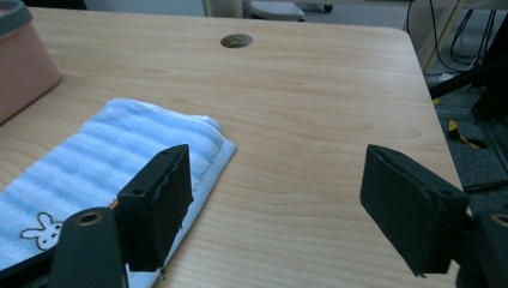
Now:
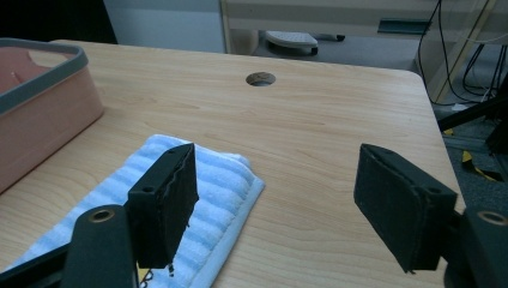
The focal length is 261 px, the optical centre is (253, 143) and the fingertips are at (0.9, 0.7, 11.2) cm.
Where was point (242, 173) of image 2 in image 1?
[210, 135]
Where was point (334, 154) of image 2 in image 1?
[314, 114]
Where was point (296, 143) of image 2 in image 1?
[272, 104]
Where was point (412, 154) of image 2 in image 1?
[398, 111]
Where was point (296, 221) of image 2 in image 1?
[270, 185]
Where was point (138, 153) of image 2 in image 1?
[94, 119]
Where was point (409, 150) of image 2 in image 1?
[394, 107]
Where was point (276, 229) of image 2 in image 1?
[247, 194]
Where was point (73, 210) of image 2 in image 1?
[13, 183]
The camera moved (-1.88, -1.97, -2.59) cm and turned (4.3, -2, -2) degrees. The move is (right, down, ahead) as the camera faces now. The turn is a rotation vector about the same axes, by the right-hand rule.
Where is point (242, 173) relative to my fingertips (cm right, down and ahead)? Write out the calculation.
Same point in image 1: (210, 135)
Lens distortion: small
Without the rotation = (210, 135) rotated by (-4.3, 2, 2) degrees = (219, 153)
Shift in x = 219 - 242 = -23 px
Pixels from centre = 219 - 253 = -34 px
Depth = (focal length * move right - pixels from centre * move ahead) / shift = (261 * (-1.88) - (-34) * (-2.59)) / (-23) = (-490.68 - 88.06) / (-23) = -578.74 / (-23) = 25.2 cm
Right of the camera = (x - centre x) * depth / focal length = (242 - 253) * 25.2 / 261 = -1.1 cm
Down from the camera = (y - centre y) * depth / focal length = (173 - 143) * 25.2 / 261 = 2.9 cm
From the fingertips = (right, down, depth) - fingertips = (-1.1, 2.9, 25.2) - (0.9, 0.7, 11.2) = (-2.0, 2.2, 14.0) cm
Is that point where the fingertips would close? no
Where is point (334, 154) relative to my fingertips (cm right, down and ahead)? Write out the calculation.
Same point in image 1: (314, 114)
Lens distortion: small
Without the rotation = (314, 114) rotated by (-4.3, 2, 2) degrees = (324, 136)
Shift in y = 136 - 154 = -18 px
Pixels from centre = 136 - 143 = -7 px
Depth = (focal length * move down - pixels from centre * move ahead) / shift = (261 * (-1.97) - (-7) * (-2.59)) / (-18) = (-514.17 - 18.13) / (-18) = -532.3 / (-18) = 29.6 cm
Right of the camera = (x - centre x) * depth / focal length = (334 - 253) * 29.6 / 261 = 9.2 cm
Down from the camera = (y - centre y) * depth / focal length = (154 - 143) * 29.6 / 261 = 1.2 cm
From the fingertips = (right, down, depth) - fingertips = (9.2, 1.2, 29.6) - (0.9, 0.7, 11.2) = (8.3, 0.5, 18.4) cm
Is that point where the fingertips would close? no
